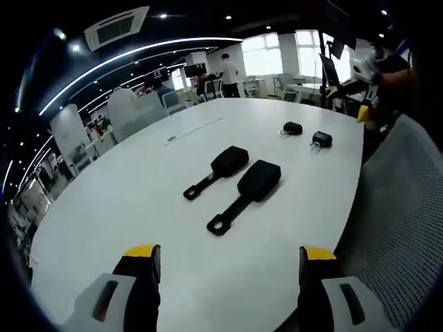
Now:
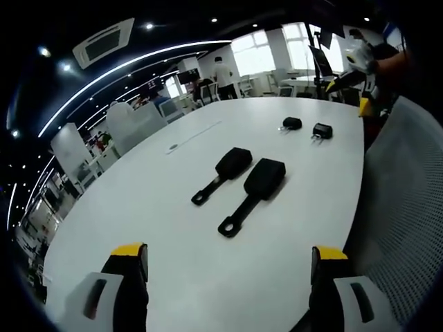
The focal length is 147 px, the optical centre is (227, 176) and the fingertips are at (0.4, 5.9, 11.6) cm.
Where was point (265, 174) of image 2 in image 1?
[260, 176]
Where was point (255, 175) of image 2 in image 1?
[249, 176]
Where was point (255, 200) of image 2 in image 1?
[247, 200]
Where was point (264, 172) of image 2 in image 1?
[259, 174]
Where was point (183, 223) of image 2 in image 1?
[173, 217]
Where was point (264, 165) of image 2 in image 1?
[260, 167]
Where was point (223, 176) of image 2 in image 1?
[217, 173]
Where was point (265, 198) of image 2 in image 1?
[257, 199]
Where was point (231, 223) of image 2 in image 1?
[220, 222]
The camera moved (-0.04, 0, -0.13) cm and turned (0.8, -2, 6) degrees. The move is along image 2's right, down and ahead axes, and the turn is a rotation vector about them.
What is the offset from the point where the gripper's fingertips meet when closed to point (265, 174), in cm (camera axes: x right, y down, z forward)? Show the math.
In image 1: (260, 176)
Lens distortion: small
Corrected for the turn = (260, 176) rotated by (-0.8, 2, -6) degrees = (265, 174)
Disparity in x = 265 - 265 = 0 px, too small to triangulate
Estimated depth ~ 23.3 cm
Right of the camera = (x - centre x) * depth / focal length = (265 - 227) * 23.3 / 147 = 6.0 cm
Down from the camera = (y - centre y) * depth / focal length = (174 - 176) * 23.3 / 147 = -0.3 cm
From the fingertips = (right, down, depth) - fingertips = (6.0, -0.3, 23.3) - (0.4, 5.9, 11.6) = (5.6, -6.2, 11.7) cm
Between the fingers? no
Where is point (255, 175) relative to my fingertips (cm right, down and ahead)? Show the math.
In image 1: (249, 176)
Lens distortion: small
Corrected for the turn = (249, 176) rotated by (-0.8, 2, -6) degrees = (254, 175)
Disparity in x = 254 - 255 = -1 px, too small to triangulate
Estimated depth ~ 24.0 cm
Right of the camera = (x - centre x) * depth / focal length = (255 - 227) * 24.0 / 147 = 4.6 cm
Down from the camera = (y - centre y) * depth / focal length = (175 - 176) * 24.0 / 147 = -0.2 cm
From the fingertips = (right, down, depth) - fingertips = (4.6, -0.2, 24.0) - (0.4, 5.9, 11.6) = (4.2, -6.1, 12.4) cm
Between the fingers? no
